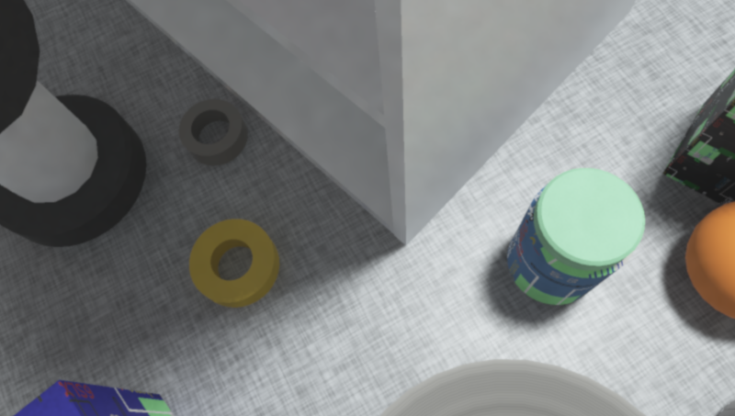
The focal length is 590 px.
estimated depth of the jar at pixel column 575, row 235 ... 13.3 inches
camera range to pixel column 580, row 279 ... 14.0 inches
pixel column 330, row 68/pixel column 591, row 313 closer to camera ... pixel column 330, row 68
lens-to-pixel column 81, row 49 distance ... 21.3 inches
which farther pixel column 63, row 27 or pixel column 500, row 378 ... pixel column 63, row 27
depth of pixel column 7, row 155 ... 15.1 inches
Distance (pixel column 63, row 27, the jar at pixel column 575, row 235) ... 19.4 inches
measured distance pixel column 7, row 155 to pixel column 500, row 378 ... 14.1 inches
